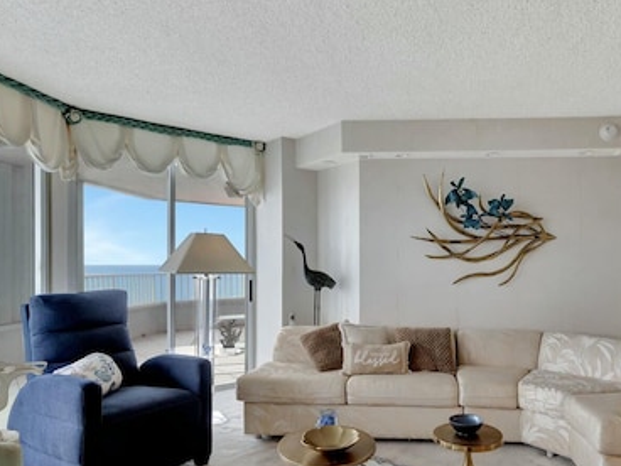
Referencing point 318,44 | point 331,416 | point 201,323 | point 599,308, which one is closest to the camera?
point 331,416

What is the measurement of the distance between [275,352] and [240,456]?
92 centimetres

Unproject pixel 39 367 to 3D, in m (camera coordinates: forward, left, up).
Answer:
(2.88, 1.50, -0.79)

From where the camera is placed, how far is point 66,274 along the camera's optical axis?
399cm

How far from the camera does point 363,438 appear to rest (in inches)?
69.4

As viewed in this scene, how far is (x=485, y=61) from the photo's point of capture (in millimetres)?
2674

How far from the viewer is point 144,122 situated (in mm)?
4276

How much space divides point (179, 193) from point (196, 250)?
1.29 meters

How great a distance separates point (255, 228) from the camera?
4.87 meters

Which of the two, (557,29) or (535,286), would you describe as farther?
(535,286)

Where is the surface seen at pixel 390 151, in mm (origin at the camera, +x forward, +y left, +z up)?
(3919, -713, 685)

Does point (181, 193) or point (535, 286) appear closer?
point (535, 286)

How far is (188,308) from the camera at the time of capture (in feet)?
18.3

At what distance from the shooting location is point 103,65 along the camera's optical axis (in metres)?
3.14

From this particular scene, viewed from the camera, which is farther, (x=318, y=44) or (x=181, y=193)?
(x=181, y=193)

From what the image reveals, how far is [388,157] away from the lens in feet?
13.4

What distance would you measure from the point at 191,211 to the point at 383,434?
281cm

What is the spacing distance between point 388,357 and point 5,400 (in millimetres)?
2240

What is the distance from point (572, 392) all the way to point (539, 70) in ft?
6.66

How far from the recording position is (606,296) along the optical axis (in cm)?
346

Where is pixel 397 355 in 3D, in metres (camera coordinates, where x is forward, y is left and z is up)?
(3.26, -0.66, -0.92)

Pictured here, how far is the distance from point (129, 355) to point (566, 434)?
2933mm

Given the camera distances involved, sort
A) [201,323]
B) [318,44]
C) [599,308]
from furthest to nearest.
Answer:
[201,323]
[599,308]
[318,44]
